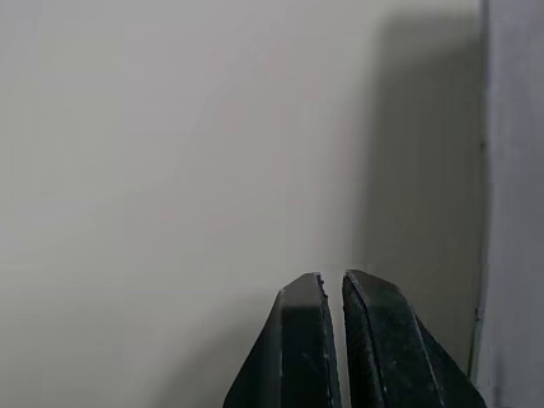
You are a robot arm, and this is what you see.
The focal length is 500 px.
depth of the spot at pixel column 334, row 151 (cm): 13.9
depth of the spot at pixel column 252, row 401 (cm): 6.4
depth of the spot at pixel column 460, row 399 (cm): 6.2
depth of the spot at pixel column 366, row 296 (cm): 8.0
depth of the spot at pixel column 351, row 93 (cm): 15.0
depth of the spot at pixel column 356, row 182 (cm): 13.3
